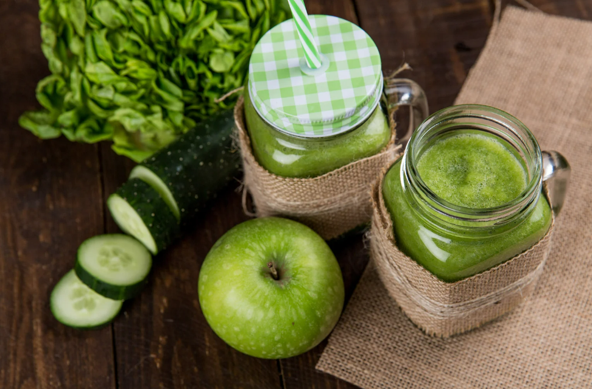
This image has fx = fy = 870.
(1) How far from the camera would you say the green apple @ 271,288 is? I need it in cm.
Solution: 48.3 centimeters.
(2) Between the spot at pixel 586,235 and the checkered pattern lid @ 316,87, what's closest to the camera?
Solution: The checkered pattern lid @ 316,87.
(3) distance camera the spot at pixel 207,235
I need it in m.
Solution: 0.578 meters.
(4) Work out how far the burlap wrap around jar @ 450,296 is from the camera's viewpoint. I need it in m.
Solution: 0.466 meters.
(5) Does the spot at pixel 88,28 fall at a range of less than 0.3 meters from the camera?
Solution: No.
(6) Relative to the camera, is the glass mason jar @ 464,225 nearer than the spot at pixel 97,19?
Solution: Yes.
